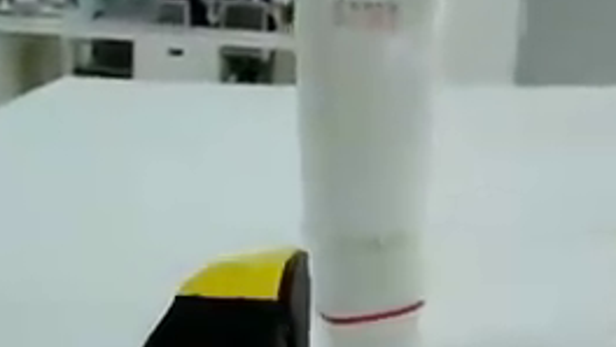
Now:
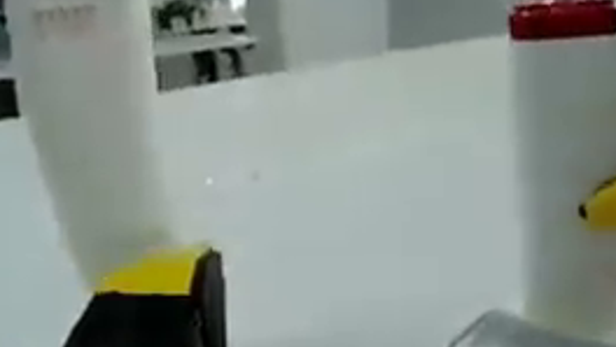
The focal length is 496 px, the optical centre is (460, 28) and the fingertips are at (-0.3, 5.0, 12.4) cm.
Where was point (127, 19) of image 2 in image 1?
[424, 23]
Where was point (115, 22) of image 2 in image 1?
[414, 23]
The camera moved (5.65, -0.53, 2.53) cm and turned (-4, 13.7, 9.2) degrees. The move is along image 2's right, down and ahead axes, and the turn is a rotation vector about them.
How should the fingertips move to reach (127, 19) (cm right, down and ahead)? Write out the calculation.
In image 1: (424, 23)
Lens distortion: too large to triangulate
Estimated depth ≈ 13.7 cm
Right of the camera ≈ -11.0 cm
Down from the camera ≈ -0.3 cm
Offset = (right, down, depth) - fingertips = (-11.0, -0.3, 13.7) - (-0.3, 5.0, 12.4) = (-10.7, -5.3, 1.3) cm
Between the fingers? no
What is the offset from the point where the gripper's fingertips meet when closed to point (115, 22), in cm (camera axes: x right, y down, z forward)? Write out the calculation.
In image 1: (414, 23)
Lens distortion: too large to triangulate
Estimated depth ≈ 13.3 cm
Right of the camera ≈ -11.2 cm
Down from the camera ≈ -0.2 cm
Offset = (right, down, depth) - fingertips = (-11.2, -0.2, 13.3) - (-0.3, 5.0, 12.4) = (-10.9, -5.2, 0.9) cm
Between the fingers? no
